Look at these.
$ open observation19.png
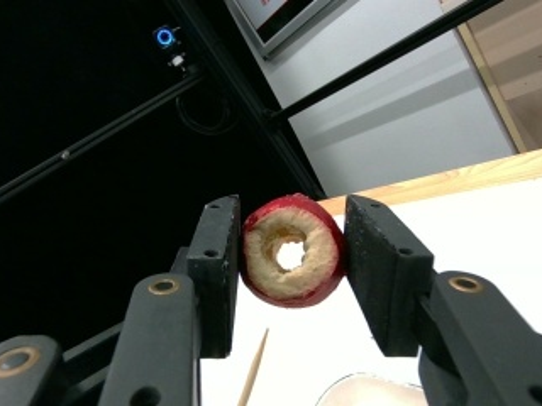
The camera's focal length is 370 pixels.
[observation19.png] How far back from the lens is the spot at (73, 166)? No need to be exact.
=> 1.2 meters.
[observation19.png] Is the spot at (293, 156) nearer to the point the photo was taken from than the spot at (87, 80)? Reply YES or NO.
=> NO.
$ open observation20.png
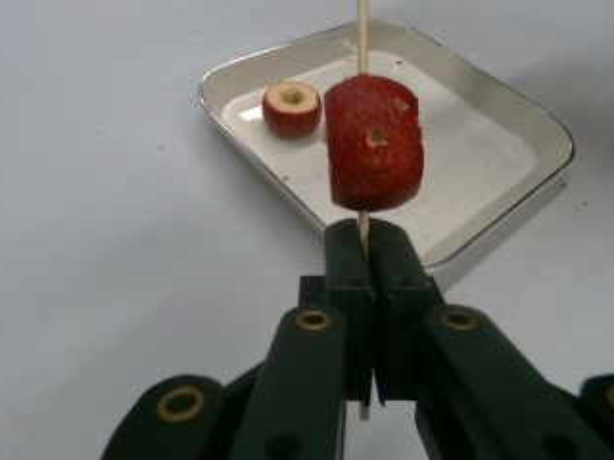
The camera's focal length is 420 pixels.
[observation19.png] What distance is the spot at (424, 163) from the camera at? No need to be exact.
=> 1.7 meters.
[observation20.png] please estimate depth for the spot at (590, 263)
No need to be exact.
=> 0.2 meters.
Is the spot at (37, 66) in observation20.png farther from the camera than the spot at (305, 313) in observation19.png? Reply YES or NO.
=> NO.
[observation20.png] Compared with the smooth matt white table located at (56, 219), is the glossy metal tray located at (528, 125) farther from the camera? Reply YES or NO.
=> YES.
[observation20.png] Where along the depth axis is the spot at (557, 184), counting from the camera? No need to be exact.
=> 0.2 meters.
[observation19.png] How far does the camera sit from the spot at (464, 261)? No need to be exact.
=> 0.3 meters.
